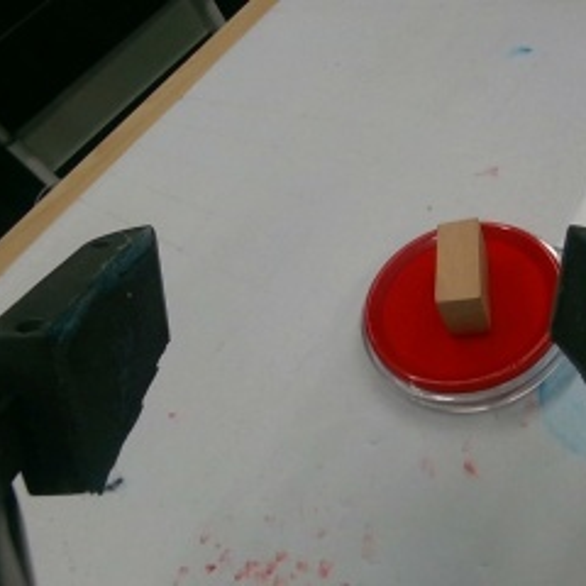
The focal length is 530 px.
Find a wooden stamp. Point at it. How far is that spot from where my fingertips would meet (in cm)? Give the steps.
Where the fingertips would meet: pixel (355, 270), depth ≈ 10.8 cm
Wooden stamp: pixel (462, 277), depth ≈ 17.7 cm
Ahead = object depth − fingertip depth = 17.7 − 10.8 = 6.9 cm
Right of the fingertips ≈ 3.9 cm
Down from the fingertips ≈ -0.1 cm
Straight-line distance = √(ahead² + right² + down²) = √(6.9² + 3.9² + (-0.1)²) = 7.9 cm
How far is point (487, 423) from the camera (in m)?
0.18
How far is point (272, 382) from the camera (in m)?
0.23
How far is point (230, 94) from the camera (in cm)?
41.0
